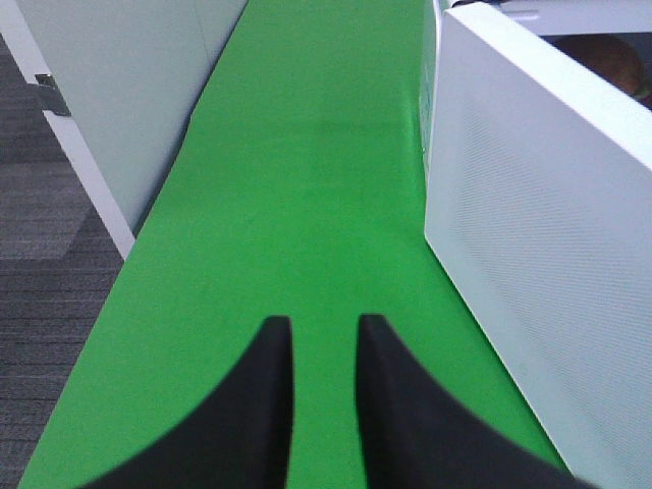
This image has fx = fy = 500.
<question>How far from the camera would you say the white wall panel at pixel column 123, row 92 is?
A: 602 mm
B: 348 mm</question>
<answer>A</answer>
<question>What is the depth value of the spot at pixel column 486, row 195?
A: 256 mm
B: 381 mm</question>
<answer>B</answer>
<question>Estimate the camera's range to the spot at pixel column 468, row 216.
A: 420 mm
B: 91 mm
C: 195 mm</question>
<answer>A</answer>
